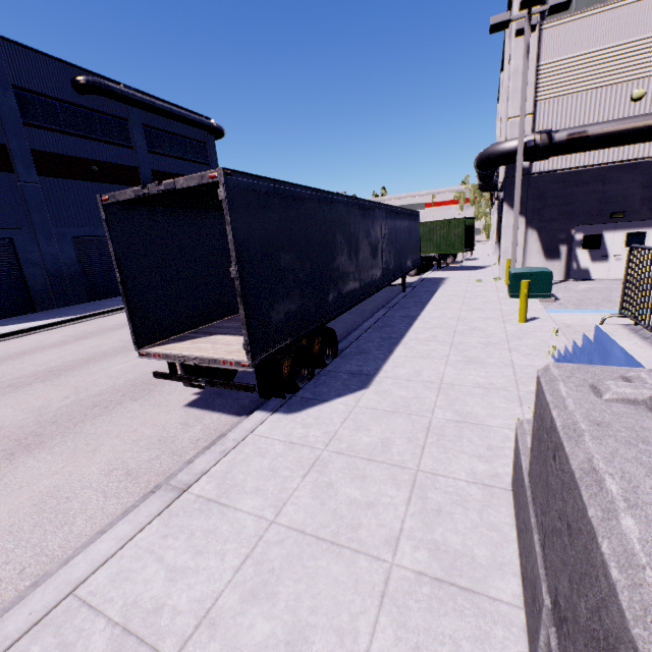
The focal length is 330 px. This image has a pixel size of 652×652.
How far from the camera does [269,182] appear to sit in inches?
208

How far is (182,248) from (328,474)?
553 centimetres

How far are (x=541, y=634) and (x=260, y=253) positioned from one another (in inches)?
192

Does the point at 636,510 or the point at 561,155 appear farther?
the point at 561,155

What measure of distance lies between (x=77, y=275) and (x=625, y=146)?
30.5 metres

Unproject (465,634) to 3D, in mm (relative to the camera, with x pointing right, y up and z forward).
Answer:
(983, -2179, 2305)

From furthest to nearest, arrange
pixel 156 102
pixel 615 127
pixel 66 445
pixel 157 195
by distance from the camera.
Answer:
pixel 156 102 → pixel 615 127 → pixel 66 445 → pixel 157 195

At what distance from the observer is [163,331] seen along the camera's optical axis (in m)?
6.62

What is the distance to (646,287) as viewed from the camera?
138 inches

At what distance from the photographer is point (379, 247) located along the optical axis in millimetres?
10891

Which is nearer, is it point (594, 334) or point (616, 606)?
point (616, 606)

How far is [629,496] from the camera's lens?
1.12 metres

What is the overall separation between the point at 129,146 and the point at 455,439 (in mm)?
30109

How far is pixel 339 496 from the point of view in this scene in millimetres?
3631

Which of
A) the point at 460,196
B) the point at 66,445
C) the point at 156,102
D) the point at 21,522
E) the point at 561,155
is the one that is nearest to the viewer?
the point at 21,522

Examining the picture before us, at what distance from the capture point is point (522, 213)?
51.9 ft

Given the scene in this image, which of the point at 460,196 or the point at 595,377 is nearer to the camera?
the point at 595,377

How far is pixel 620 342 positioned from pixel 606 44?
56.5ft

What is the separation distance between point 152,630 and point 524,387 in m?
5.87

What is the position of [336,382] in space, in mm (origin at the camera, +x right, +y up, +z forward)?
(214, -1130, 6516)

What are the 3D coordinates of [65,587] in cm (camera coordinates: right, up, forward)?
(-228, -229, 286)

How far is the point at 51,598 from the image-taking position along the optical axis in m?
2.78

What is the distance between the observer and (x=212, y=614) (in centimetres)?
257
